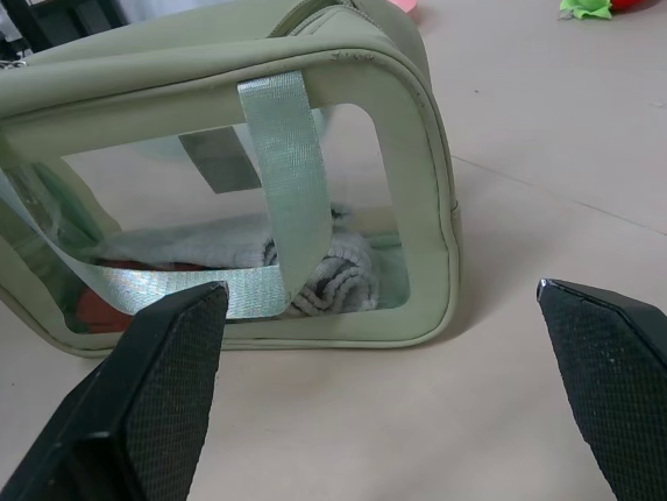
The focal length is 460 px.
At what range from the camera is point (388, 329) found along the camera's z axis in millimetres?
228

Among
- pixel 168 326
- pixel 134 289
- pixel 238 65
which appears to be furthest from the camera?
pixel 134 289

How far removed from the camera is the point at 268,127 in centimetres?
16.2

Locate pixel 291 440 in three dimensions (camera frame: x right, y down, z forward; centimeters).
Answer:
(-1.9, 8.6, 20.6)

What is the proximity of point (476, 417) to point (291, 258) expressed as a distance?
0.336ft

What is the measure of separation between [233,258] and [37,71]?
10.8 centimetres

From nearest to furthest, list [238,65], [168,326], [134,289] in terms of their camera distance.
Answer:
[168,326]
[238,65]
[134,289]

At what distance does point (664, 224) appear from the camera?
0.251 meters

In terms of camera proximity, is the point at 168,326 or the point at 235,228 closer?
the point at 168,326

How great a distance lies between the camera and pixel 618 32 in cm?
44.0

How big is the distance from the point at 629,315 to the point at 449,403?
5.47 inches

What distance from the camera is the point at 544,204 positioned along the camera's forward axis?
11.30 inches

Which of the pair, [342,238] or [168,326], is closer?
[168,326]

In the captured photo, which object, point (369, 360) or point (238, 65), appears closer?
point (238, 65)

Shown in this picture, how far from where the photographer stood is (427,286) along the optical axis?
209mm

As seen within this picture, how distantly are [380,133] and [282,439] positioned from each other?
0.140 metres

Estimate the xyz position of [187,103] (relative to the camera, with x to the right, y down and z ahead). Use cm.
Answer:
(-5.1, -5.2, 16.2)

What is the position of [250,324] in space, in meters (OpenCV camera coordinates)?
(-0.043, 0.039, 0.242)

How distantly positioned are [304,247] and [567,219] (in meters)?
0.173

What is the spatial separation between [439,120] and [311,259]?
7.5 cm

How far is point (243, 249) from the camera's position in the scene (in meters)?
0.224

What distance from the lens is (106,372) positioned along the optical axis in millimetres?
65

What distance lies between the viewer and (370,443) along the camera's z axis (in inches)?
7.75
